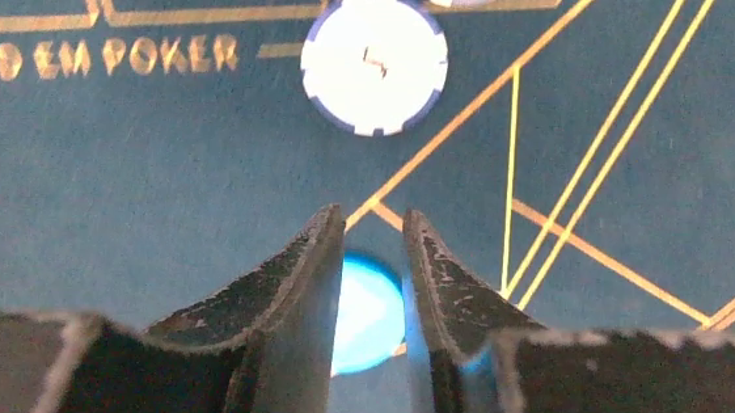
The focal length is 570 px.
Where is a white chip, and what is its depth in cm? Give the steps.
Position in the image: (375, 46)
Opposite edges: (324, 12), (425, 113)
Size in the image = sqrt((425 - 324)**2 + (113 - 12)**2) = 143 px
Actual size ~ 4.0 cm
Distance = focal length * actual size / size in the image = 570 * 4.0 / 143 = 15.9 cm
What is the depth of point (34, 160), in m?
0.174
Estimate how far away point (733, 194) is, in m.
0.179
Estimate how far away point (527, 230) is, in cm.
18.6
